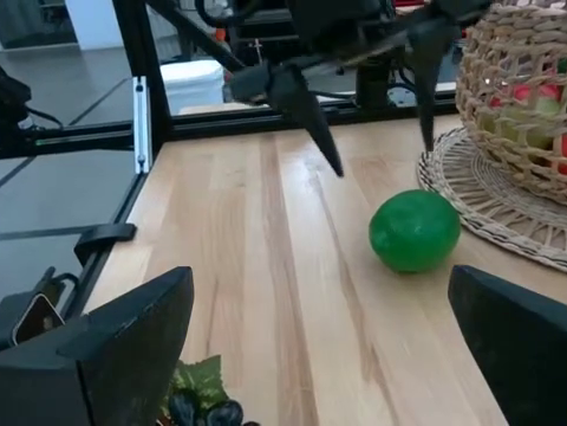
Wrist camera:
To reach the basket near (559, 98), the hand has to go right.
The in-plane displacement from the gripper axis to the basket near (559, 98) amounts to 8.4 inches right and 1.4 inches up.
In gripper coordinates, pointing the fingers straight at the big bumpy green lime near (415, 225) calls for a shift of 3.7 inches right and 2.3 inches down.
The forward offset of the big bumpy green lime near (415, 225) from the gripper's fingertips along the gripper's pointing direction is 7.2 inches.
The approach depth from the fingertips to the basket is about 8.9 inches.
